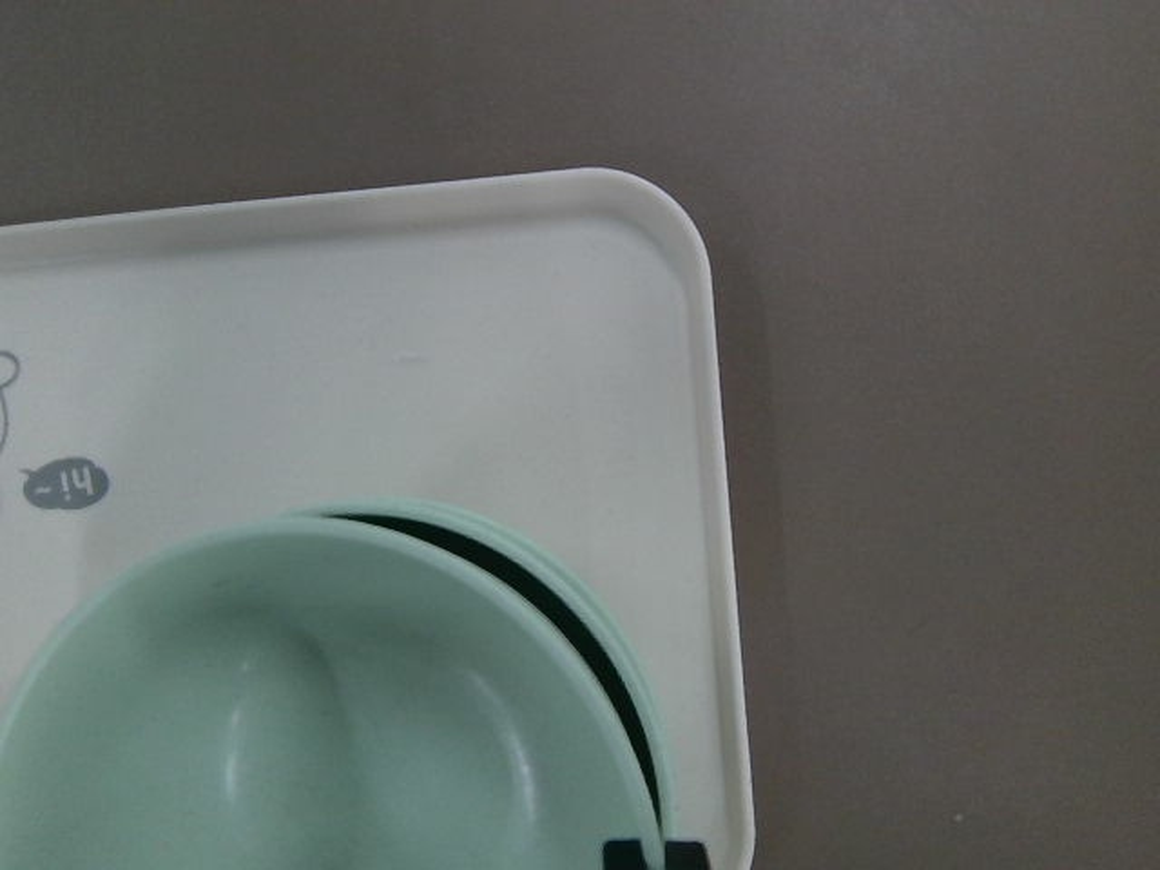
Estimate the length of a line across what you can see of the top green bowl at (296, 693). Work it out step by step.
Actual span ≈ 13.3 cm
Edge pixels: (19, 694), (602, 694)
Span in the image = 602 - 19 = 583 px
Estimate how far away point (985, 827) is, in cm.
23.5
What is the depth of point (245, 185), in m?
0.260
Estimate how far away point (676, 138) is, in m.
0.251
